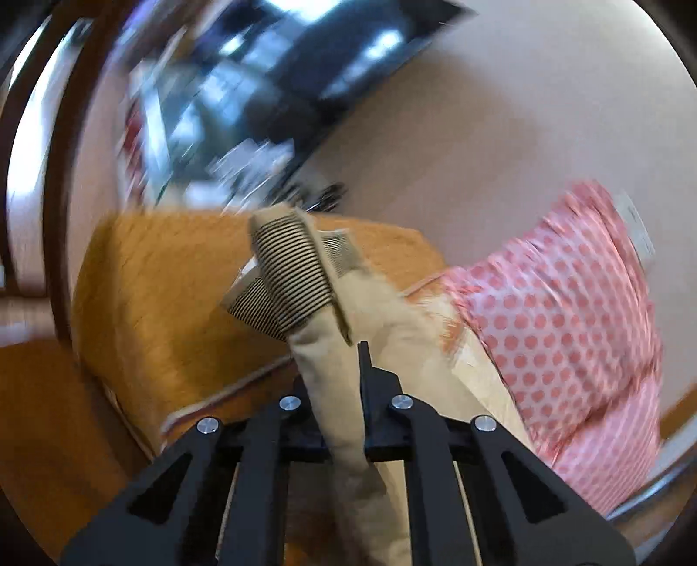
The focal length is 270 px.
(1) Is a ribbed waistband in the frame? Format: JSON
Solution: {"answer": true}
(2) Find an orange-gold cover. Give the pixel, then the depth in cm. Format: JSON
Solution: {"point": [166, 279], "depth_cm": 11.7}
